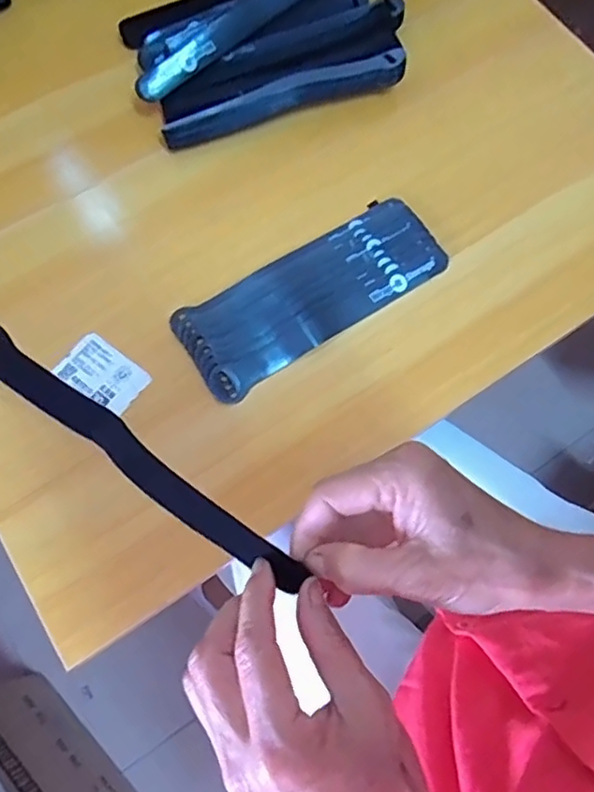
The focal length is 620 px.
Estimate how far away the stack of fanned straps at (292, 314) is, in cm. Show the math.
Edges: (196, 367), (425, 225)
True size ≈ 19.6 cm
Apparent size = √((425 − 196)² + (367 − 225)²) = 269 px
Distance from the camera = focal length × true size ÷ apparent size = 620 × 19.6 ÷ 269 = 45.2 cm
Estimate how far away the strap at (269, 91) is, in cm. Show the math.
Edges: (161, 131), (406, 54)
True size ≈ 20.3 cm
Apparent size = √((406 − 161)² + (131 − 54)²) = 257 px
Distance from the camera = focal length × true size ÷ apparent size = 620 × 20.3 ÷ 257 = 49.0 cm
